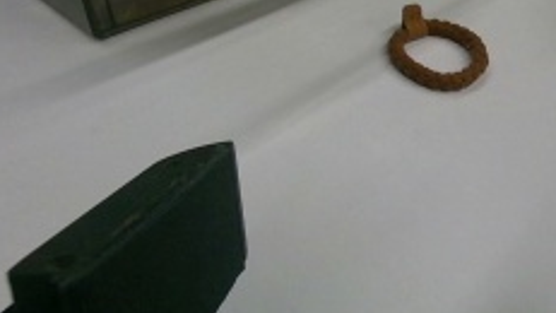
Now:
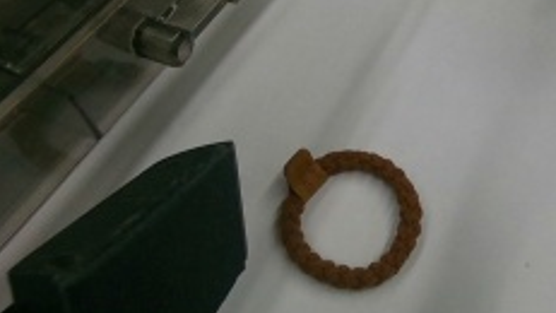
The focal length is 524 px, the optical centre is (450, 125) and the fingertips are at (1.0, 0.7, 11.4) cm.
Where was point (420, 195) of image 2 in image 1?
[489, 59]
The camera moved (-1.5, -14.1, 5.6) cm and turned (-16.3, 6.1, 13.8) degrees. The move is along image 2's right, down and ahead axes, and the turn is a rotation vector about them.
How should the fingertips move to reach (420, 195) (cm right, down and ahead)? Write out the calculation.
Same point in image 1: (489, 59)
Lens distortion: small
With the camera's turn undone = (489, 59) rotated by (16.3, -6.1, -13.8) degrees = (397, -102)
Disparity in y = -102 - 195 = -297 px
Pixels from centre = -102 - 125 = -227 px
Depth = (focal length · move down - pixels from centre · move ahead) / disparity = (524 · (-14.1) - (-227) · 5.6) / (-297) = (-7388.4 - (-1271.2)) / (-297) = -6117.2 / (-297) = 20.6 cm
Right of the camera = (x - centre x) · depth / focal length = (420 - 450) · 20.6 / 524 = -1.2 cm
Down from the camera = (y - centre y) · depth / focal length = (195 - 125) · 20.6 / 524 = 2.8 cm
Offset = (right, down, depth) - fingertips = (-1.2, 2.8, 20.6) - (1.0, 0.7, 11.4) = (-2.2, 2.1, 9.2) cm
Would the fingertips close on that exact spot? no
